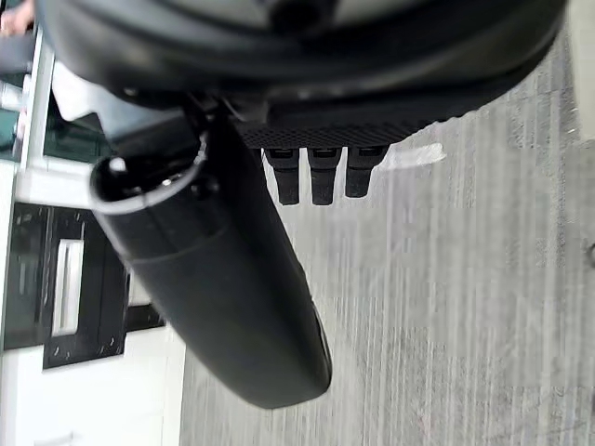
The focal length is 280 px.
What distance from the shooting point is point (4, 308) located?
101.6 centimetres

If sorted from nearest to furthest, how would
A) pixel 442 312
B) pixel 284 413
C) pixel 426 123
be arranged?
pixel 426 123 < pixel 442 312 < pixel 284 413

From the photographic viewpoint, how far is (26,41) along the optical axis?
1062mm

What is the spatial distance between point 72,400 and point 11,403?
0.205 meters

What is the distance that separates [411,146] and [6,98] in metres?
1.599

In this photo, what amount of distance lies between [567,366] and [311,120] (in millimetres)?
649

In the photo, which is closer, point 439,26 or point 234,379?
point 439,26

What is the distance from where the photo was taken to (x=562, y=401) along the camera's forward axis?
17.98 inches

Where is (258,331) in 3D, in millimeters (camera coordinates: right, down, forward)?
(-10, 23, 62)

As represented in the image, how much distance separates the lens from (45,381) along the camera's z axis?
1.097 m

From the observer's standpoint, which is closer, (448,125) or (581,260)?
(581,260)

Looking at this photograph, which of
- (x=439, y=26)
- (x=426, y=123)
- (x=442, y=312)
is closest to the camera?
(x=439, y=26)

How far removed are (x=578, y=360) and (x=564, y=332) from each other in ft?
0.156

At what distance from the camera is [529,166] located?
518 millimetres

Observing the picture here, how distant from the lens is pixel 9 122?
1.194m

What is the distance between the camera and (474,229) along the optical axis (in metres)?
0.578

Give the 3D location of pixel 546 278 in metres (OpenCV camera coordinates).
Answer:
(0.433, 0.089, 0.489)

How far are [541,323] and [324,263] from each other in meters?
0.515

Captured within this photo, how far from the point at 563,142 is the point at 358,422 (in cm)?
77.3

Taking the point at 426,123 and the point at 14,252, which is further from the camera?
the point at 14,252

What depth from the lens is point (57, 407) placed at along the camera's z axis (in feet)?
3.672

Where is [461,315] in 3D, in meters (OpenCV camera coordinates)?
(0.334, 0.183, 0.582)

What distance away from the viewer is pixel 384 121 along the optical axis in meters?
0.061
